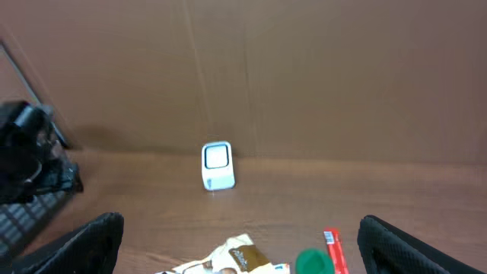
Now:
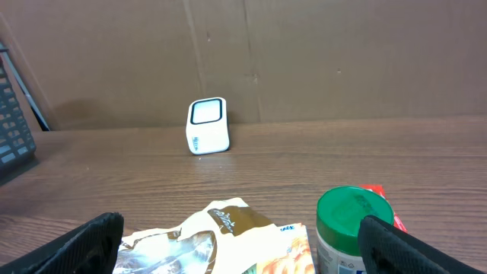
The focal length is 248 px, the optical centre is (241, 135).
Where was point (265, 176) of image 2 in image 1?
[263, 215]
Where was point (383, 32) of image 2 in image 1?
[351, 106]
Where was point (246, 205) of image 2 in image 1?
[252, 242]
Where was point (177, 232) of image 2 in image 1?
[209, 263]
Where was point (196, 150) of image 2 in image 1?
[210, 187]
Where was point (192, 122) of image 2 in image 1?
[206, 166]
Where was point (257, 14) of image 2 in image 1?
[257, 84]
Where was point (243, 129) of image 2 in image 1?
[243, 164]
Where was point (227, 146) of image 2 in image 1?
[233, 184]
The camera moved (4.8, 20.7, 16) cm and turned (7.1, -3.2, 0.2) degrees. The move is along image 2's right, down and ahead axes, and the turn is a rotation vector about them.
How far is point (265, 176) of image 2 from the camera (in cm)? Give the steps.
Same point in image 1: (263, 215)
Lens distortion: small
Corrected for the turn = (263, 215) rotated by (-7.1, 3.2, -0.2) degrees = (279, 251)
Parallax in y = 251 - 176 = 75 px
Pixels from centre = 251 - 135 = 116 px
Depth = (focal length · move down - pixels from centre · move ahead) / parallax = (248 · 20.7 - 116 · 16) / 75 = (5133.6 - 1856) / 75 = 3277.6 / 75 = 43.7 cm
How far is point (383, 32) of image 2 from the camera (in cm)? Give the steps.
Same point in image 1: (351, 106)
Lens distortion: small
Corrected for the turn = (351, 106) rotated by (-7.1, 3.2, -0.2) degrees = (367, 136)
Parallax in y = 136 - 32 = 104 px
Pixels from centre = 136 - 135 = 1 px
Depth = (focal length · move down - pixels from centre · move ahead) / parallax = (248 · 20.7 - 1 · 16) / 104 = (5133.6 - 16) / 104 = 5117.6 / 104 = 49.2 cm
